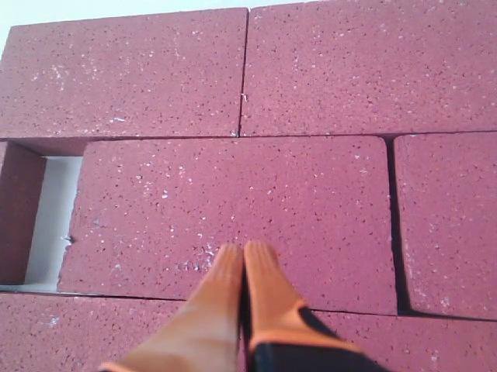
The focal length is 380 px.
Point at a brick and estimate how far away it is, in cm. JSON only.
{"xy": [446, 170], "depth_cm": 25.2}
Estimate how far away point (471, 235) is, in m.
0.238
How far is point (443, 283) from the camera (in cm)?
23.3
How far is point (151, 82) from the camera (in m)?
0.323
